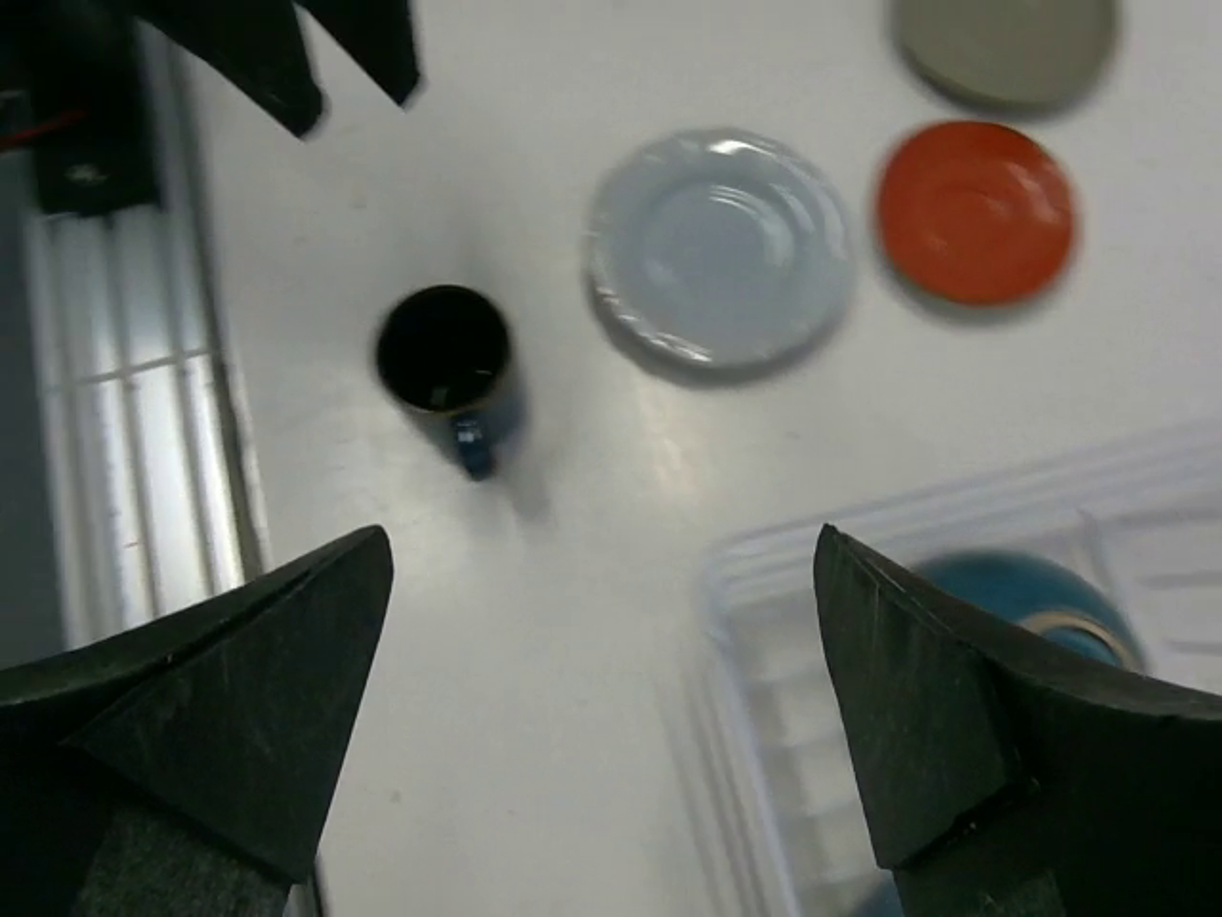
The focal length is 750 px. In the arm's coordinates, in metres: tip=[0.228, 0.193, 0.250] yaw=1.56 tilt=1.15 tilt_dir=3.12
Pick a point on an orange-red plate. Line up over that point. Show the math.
Orange-red plate: pixel (974, 199)
Spot straight below the gripper: (609, 619)
Error right in the image ~ 0.212 m
Error up in the image ~ 0.240 m
Image right, in the arm's axes = (cos(yaw), sin(yaw)) = (cos(1.56), sin(1.56)) = (0.011, 1.000)
Image up, in the arm's axes = (-sin(yaw), cos(yaw)) = (-1.000, 0.011)
Move = error right * image right + error up * image up = 0.212 * (0.011, 1.000) + 0.240 * (-1.000, 0.011) = (-0.238, 0.215) m
Goal = tip + move = (0.228, 0.193) + (-0.238, 0.215) = (-0.010, 0.408) m
Distance to move = sqrt((-0.238)**2 + 0.215**2) = 0.321 m
Lined up to begin with (within 0.02 m)? 0.321 >= 0.02, so no
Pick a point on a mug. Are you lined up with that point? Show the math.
Mug: pixel (443, 358)
Spot straight below the gripper: (609, 619)
Error right in the image ~ -0.083 m
Error up in the image ~ 0.126 m
Image right, in the arm's axes = (cos(yaw), sin(yaw)) = (cos(1.56), sin(1.56)) = (0.011, 1.000)
Image up, in the arm's axes = (-sin(yaw), cos(yaw)) = (-1.000, 0.011)
Move = error right * image right + error up * image up = -0.083 * (0.011, 1.000) + 0.126 * (-1.000, 0.011) = (-0.127, -0.082) m
Goal = tip + move = (0.228, 0.193) + (-0.127, -0.082) = (0.101, 0.111) m
Distance to move = sqrt((-0.127)**2 + (-0.082)**2) = 0.151 m
Lined up (within 0.02 m)? 0.151 >= 0.02, so no
